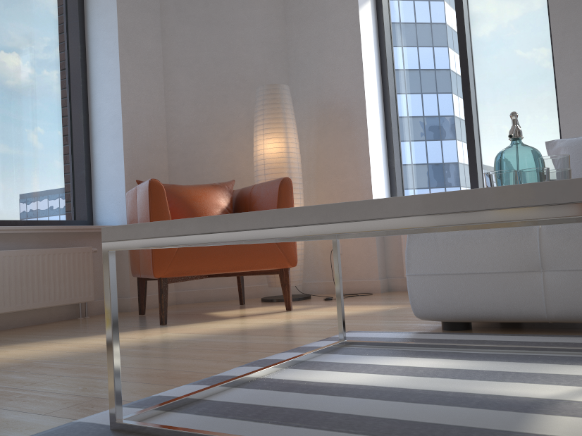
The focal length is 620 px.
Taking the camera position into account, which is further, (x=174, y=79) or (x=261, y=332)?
(x=174, y=79)

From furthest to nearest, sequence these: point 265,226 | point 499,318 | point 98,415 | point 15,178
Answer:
point 15,178
point 499,318
point 98,415
point 265,226

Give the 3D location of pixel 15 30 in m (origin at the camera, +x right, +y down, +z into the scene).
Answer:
(-1.88, -1.28, 4.20)

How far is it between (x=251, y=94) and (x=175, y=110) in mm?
610

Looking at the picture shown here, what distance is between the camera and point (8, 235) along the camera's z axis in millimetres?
3696

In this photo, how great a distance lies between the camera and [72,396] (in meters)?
1.73

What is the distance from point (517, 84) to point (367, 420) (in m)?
3.81

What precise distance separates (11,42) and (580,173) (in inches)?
142

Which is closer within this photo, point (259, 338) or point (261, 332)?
point (259, 338)

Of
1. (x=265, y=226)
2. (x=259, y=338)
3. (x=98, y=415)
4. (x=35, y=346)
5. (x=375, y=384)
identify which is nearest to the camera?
(x=265, y=226)

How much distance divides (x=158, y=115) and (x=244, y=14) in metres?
1.09

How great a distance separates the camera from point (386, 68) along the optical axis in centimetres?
492

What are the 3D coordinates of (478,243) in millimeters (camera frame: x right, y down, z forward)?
(706, 95, 2382)

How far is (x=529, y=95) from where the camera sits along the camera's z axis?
448 centimetres

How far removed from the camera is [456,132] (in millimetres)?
4757

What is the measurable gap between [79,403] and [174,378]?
0.33 m

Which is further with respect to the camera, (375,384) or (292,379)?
(292,379)

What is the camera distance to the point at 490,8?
182 inches

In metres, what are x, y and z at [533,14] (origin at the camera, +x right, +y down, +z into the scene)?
(1.73, -1.45, 4.47)

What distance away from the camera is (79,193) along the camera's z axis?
4499mm

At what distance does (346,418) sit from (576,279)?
1.26 metres

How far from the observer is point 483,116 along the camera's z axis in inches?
183

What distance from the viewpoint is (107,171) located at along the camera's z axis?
4427mm
